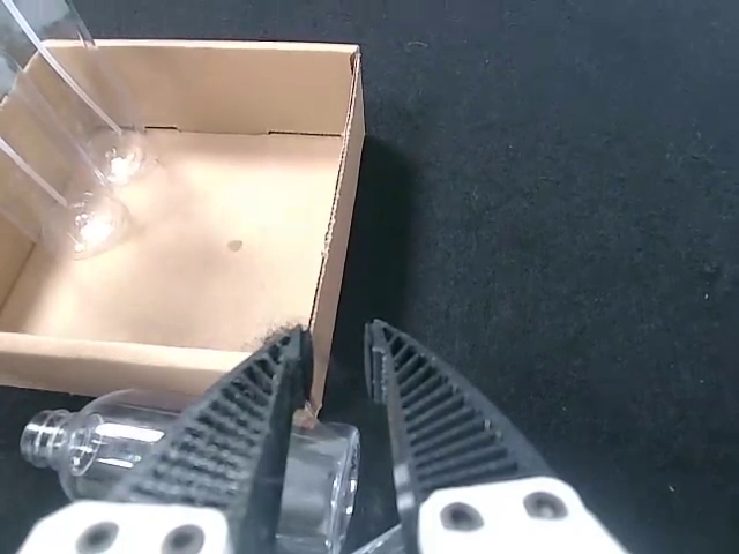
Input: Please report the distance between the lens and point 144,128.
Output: about 28.1 cm
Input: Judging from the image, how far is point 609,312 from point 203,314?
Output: about 16.7 cm
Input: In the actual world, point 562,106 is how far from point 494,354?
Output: about 14.2 cm
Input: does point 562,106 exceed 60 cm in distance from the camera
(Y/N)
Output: N
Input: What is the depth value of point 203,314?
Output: about 22.3 cm
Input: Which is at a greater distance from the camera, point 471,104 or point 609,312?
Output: point 471,104
